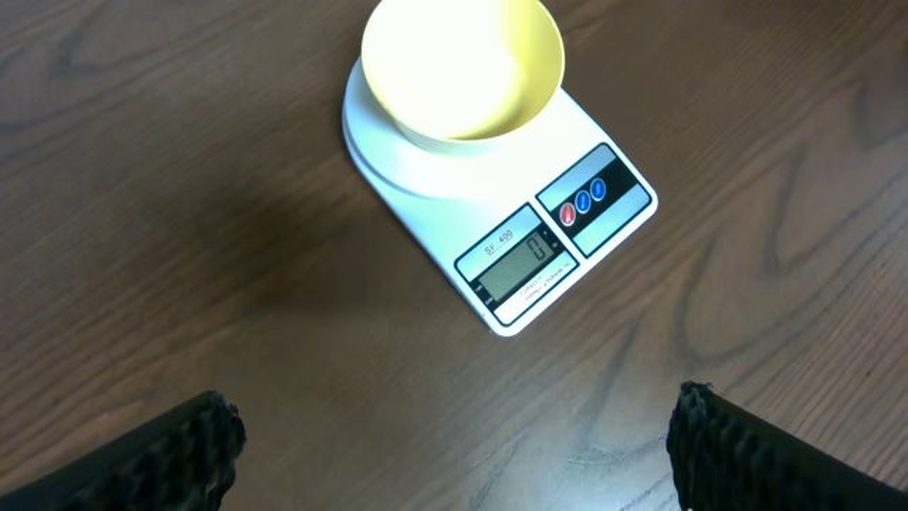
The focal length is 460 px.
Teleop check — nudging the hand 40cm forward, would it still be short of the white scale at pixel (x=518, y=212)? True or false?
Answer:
false
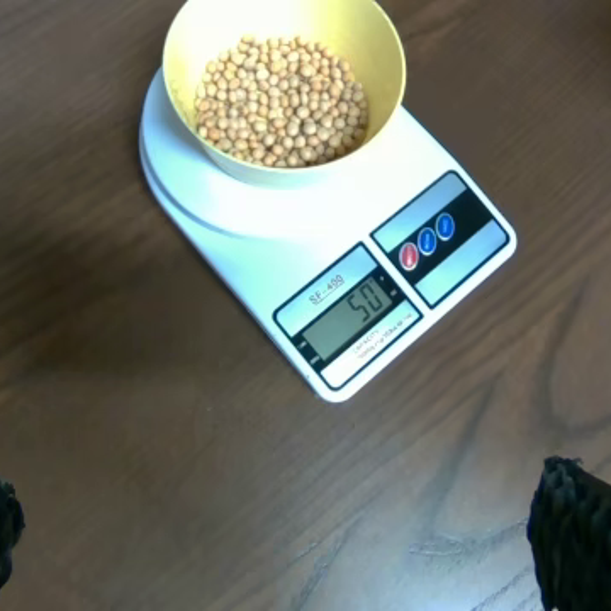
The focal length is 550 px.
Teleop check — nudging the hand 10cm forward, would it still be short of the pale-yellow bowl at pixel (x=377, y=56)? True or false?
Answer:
true
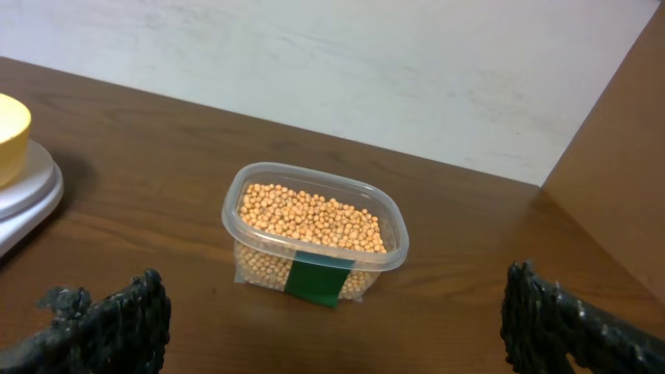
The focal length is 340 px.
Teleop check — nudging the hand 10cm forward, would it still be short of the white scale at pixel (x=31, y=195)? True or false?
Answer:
true
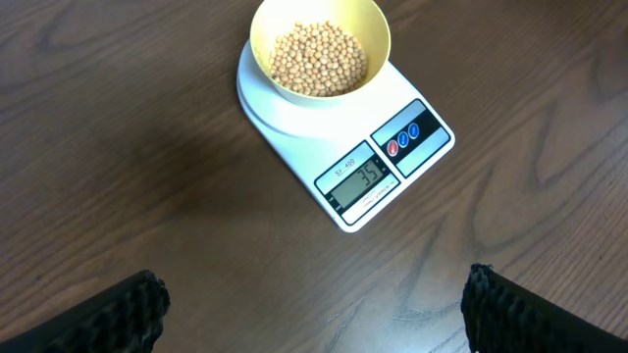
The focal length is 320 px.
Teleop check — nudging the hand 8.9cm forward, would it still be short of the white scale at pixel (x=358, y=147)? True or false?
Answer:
true
